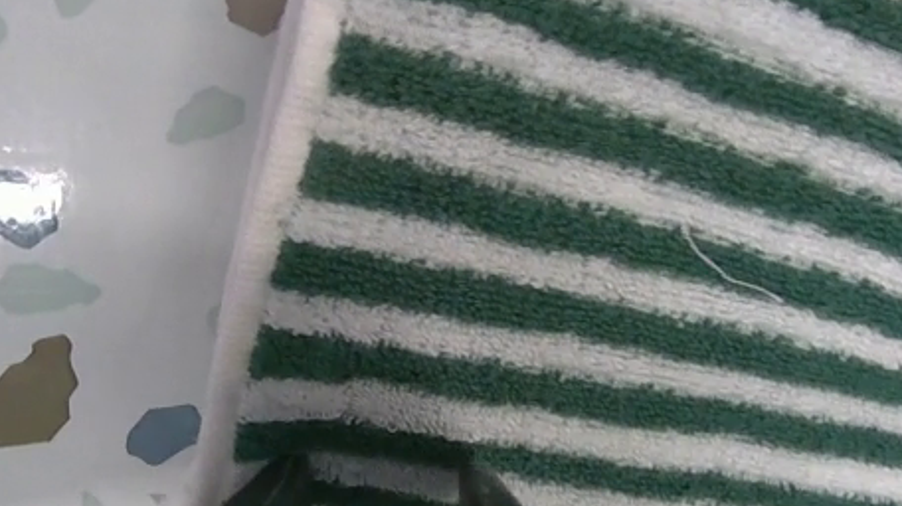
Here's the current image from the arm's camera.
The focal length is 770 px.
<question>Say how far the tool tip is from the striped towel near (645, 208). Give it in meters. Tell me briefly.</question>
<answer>Approximately 0.072 m.</answer>
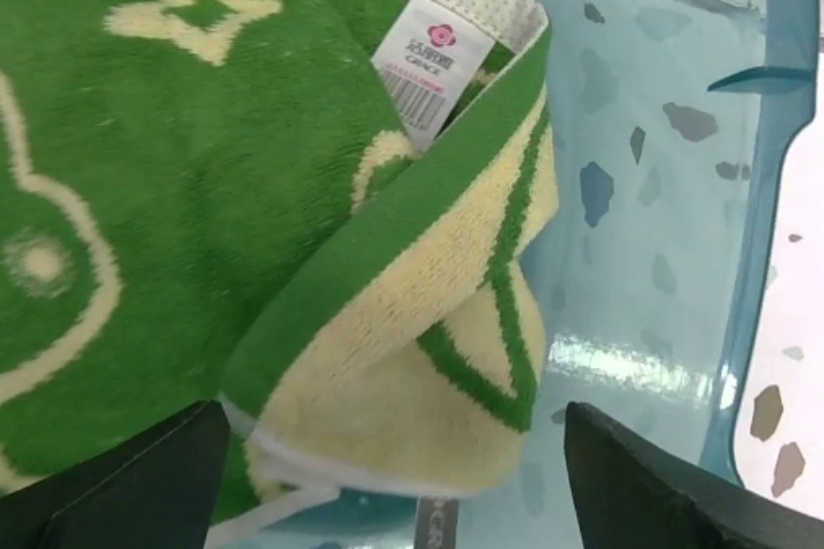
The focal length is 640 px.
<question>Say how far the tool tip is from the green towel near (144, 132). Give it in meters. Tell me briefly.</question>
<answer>Approximately 0.106 m.</answer>
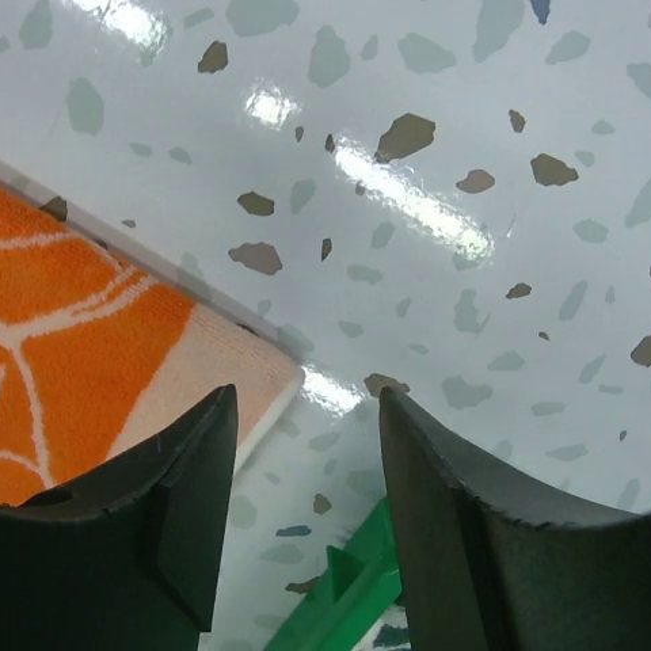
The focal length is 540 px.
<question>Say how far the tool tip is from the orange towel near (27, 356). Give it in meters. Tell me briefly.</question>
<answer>Approximately 0.127 m.</answer>
